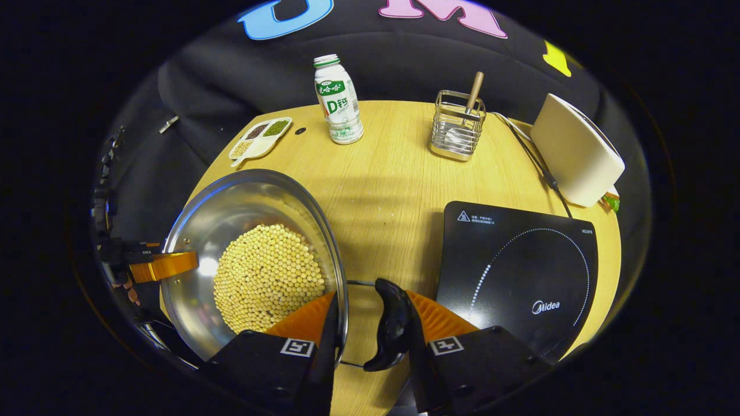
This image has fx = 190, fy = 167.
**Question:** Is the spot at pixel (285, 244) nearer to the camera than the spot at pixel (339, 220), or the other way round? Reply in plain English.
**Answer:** In the comparison between the spot at pixel (339, 220) and the spot at pixel (285, 244), the closer to the camera is the spot at pixel (285, 244).

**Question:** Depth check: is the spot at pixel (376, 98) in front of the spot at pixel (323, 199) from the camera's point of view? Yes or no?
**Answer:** no

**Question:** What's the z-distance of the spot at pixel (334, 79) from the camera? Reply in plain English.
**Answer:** The spot at pixel (334, 79) is at a depth of 22.4 centimeters.

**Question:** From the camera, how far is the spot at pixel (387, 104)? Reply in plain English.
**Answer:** The distance between the lens and the spot at pixel (387, 104) is 44.4 centimeters.

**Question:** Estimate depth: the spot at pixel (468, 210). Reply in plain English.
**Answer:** The depth of the spot at pixel (468, 210) is 19.0 centimeters.

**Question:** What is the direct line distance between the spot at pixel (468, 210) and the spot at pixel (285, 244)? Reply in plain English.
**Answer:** The direct distance between the spot at pixel (468, 210) and the spot at pixel (285, 244) works out to 20.8 centimeters.

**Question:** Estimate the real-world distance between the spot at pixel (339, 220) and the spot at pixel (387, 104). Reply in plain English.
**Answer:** The distance separating the spot at pixel (339, 220) and the spot at pixel (387, 104) is roughly 40.0 centimeters.

